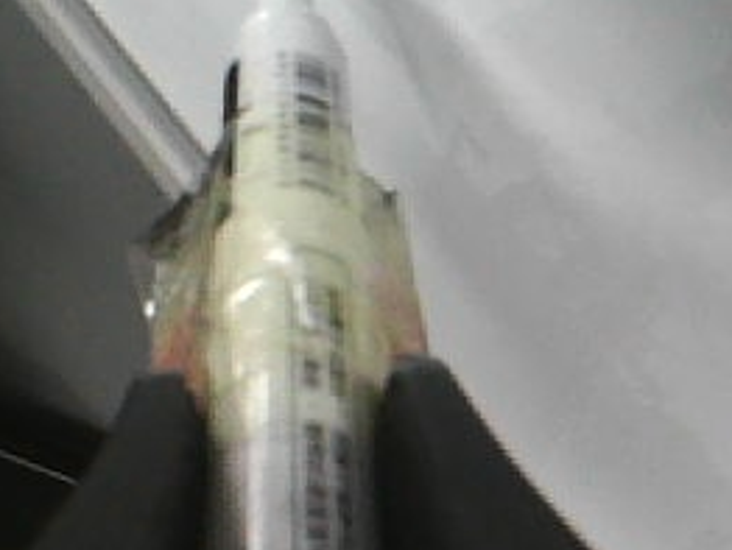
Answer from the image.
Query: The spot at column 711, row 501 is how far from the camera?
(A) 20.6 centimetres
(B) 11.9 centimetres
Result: A
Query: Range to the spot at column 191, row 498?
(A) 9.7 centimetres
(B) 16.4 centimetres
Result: A
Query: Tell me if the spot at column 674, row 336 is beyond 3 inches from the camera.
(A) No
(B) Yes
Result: B
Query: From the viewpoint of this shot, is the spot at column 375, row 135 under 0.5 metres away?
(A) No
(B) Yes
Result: B
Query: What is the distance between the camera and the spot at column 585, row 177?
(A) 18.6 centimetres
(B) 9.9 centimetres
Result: A
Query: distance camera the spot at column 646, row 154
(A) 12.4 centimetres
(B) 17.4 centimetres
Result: B
